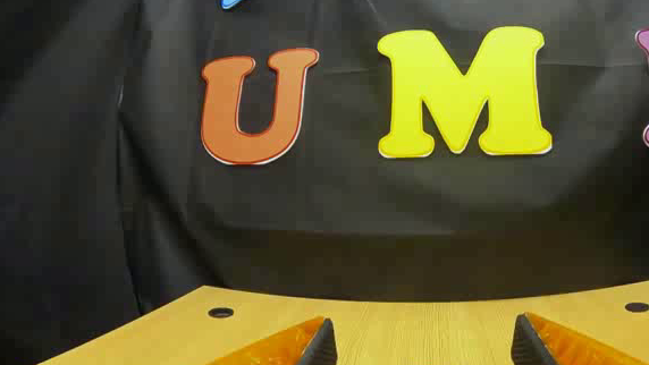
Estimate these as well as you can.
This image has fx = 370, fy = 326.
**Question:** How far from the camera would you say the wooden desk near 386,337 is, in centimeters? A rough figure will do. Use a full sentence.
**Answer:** The wooden desk near 386,337 appears at a camera distance of 54 cm.

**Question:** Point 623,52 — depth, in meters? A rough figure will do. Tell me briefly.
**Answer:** Measured from the camera, point 623,52 is 0.53 m away.

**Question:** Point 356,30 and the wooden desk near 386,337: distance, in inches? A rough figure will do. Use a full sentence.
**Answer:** In the real scene, point 356,30 and the wooden desk near 386,337 are separated by 28 in, point to point.

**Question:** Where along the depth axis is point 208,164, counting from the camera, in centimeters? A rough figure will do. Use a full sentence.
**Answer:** Seen from the camera, point 208,164 lies at a depth of 84 cm.

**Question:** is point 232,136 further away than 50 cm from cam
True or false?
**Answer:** true

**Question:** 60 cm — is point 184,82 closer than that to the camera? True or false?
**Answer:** false

